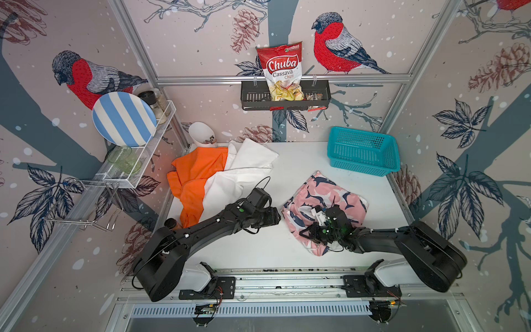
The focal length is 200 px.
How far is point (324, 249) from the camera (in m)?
0.809
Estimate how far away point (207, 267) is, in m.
0.672
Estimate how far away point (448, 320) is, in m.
0.704
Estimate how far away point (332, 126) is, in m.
1.223
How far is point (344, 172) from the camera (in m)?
1.098
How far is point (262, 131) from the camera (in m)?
1.230
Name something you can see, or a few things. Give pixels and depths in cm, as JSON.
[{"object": "orange cloth", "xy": [190, 172], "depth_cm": 107.5}, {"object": "teal plastic basket", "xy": [372, 152], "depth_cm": 117.9}, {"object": "white patterned cup", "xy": [202, 135], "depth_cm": 112.3}]
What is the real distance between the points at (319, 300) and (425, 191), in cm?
65.4
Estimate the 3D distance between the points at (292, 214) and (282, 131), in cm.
56.7
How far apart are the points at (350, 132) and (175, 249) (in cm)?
106.0
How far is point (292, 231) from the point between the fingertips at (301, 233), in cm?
3.7
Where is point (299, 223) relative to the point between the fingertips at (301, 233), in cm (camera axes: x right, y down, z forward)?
-1.1, -5.4, -2.9
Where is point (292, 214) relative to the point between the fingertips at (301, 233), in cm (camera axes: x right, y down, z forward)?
-4.2, -9.0, -2.8
